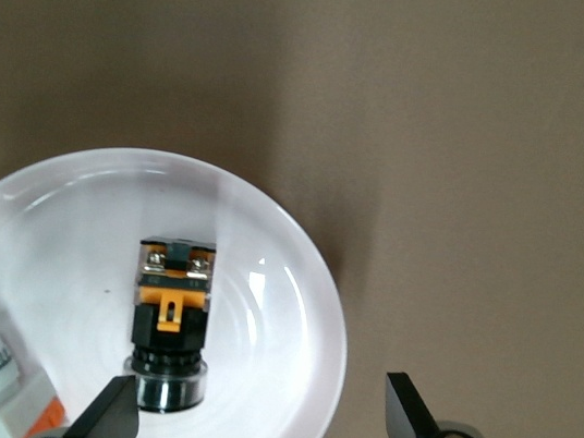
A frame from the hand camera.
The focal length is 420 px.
Prompt: Find the distance between the white plate located at x=287, y=291 and the camera. A rough figure will do. Reply in plain English.
Response: The depth is 20 centimetres.

Prompt: Does the point at x=51, y=238 sit beyond the 40 centimetres mark from the camera? (Y/N)
Response: N.

Prompt: From the white plate located at x=287, y=291, how far is the point at x=76, y=222? A rough figure will do. Reply in plain English.
Response: ~10 centimetres

Prompt: Please report the distance between the lens and the point at x=75, y=409. A rough figure will do. Reply in plain English.
Response: I'd say 19 centimetres.

Prompt: Kindly provide the distance between the point at x=51, y=238 and the point at x=162, y=99. A rough figure will do. Reply in plain English.
Response: Close to 8 centimetres.

